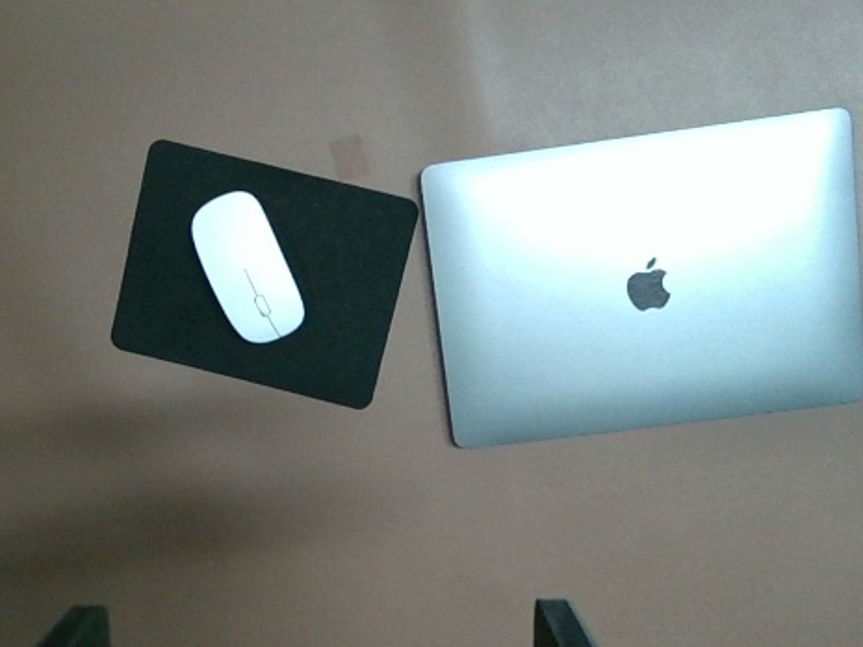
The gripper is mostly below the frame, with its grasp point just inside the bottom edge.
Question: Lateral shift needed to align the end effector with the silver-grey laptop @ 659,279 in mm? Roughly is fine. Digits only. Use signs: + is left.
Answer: -218

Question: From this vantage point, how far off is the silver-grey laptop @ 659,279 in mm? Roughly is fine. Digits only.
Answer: 517

